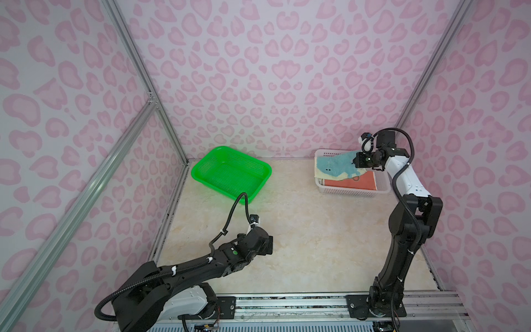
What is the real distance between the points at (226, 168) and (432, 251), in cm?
106.0
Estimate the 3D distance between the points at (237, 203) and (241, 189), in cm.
44.1
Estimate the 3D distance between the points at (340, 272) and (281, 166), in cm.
62.3
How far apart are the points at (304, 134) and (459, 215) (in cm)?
74.2
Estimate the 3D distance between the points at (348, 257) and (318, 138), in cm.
62.9
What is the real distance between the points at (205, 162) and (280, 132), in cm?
43.4
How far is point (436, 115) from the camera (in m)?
0.862
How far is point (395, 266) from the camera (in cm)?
61.6
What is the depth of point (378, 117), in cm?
106.2
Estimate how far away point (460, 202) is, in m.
0.773
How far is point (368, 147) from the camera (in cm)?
86.9
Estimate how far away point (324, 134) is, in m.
1.138
